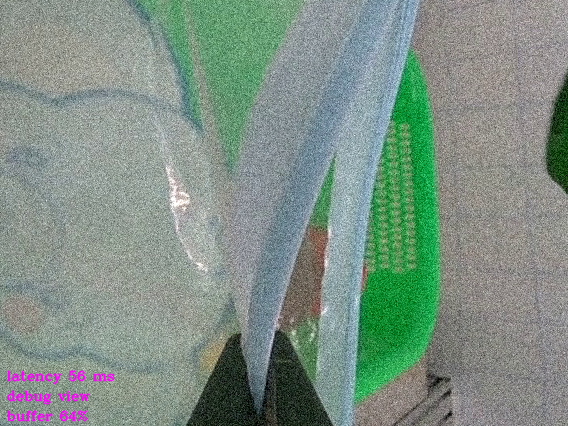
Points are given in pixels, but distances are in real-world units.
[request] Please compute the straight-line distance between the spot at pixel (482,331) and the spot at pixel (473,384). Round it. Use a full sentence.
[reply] The distance from the spot at pixel (482,331) to the spot at pixel (473,384) is 7 centimetres.
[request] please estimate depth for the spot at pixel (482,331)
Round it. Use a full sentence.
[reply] The spot at pixel (482,331) has a depth from the camera of 78 centimetres.
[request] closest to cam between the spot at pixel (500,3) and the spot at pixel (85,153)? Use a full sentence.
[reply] Looking at the spot at pixel (500,3) and the spot at pixel (85,153), the camera sits closer to the spot at pixel (85,153).
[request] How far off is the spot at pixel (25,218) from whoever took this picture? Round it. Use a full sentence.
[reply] Relative to the camera, the spot at pixel (25,218) sits at a depth of 28 centimetres.
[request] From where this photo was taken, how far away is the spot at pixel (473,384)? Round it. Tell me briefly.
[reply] The spot at pixel (473,384) sits 79 centimetres from the camera.
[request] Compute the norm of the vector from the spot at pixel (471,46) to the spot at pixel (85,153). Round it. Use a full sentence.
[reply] The segment joining the spot at pixel (471,46) and the spot at pixel (85,153) has a length of 60 centimetres.
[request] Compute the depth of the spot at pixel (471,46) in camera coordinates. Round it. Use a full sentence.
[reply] Along the camera's viewing axis, the spot at pixel (471,46) is 75 centimetres out.
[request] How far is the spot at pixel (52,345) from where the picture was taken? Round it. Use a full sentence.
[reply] Relative to the camera, the spot at pixel (52,345) sits at a depth of 30 centimetres.
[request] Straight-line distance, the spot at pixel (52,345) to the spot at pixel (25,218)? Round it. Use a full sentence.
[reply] In the real scene, the spot at pixel (52,345) and the spot at pixel (25,218) are separated by 7 centimetres, point to point.
